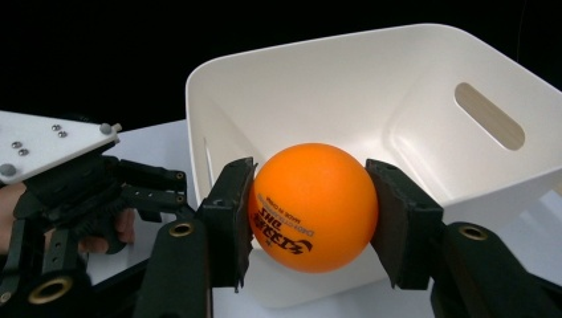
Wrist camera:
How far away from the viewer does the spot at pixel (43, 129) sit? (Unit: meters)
Approximately 0.180 m

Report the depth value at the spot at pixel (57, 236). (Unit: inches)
Approximately 7.7 in

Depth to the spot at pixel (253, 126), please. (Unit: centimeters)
Approximately 31.3 cm

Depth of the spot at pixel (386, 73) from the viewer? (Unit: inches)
Approximately 12.3 in

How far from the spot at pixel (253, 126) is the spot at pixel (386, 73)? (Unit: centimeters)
Approximately 15.5 cm

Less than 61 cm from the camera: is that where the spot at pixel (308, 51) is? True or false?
True

